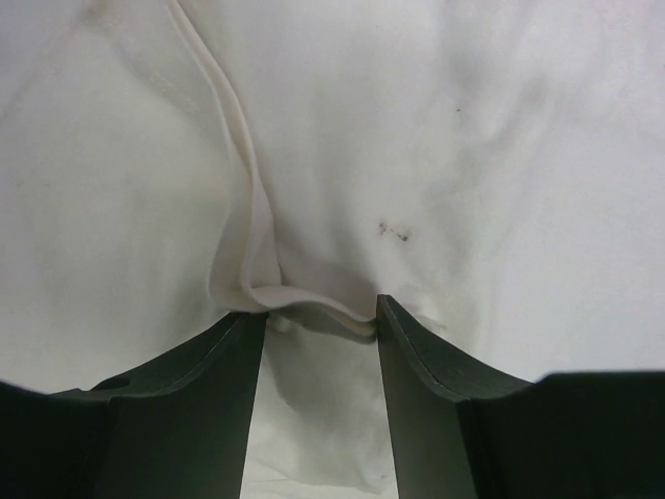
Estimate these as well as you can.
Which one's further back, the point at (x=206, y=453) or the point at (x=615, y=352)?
The point at (x=615, y=352).
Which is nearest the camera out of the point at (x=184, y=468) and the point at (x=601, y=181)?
The point at (x=184, y=468).
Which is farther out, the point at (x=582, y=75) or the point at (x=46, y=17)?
The point at (x=582, y=75).
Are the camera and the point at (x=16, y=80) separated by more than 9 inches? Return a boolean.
False
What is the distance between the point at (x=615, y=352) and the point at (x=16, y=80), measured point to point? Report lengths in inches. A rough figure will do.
10 inches.
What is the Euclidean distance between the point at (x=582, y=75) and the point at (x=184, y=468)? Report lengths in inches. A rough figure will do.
7 inches.
